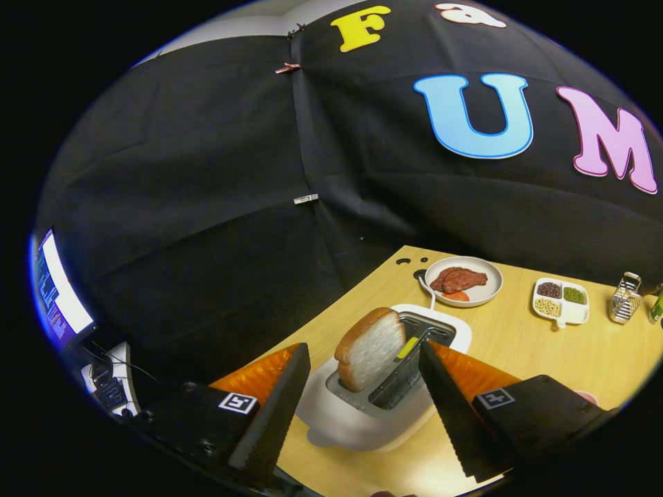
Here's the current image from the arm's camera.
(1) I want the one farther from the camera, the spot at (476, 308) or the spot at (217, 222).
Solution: The spot at (217, 222).
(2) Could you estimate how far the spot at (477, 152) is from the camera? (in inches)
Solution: 18.1 inches, roughly.
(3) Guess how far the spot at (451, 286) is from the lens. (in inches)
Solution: It's roughly 18.5 inches from the lens.
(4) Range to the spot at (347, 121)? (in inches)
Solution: Around 26.8 inches.
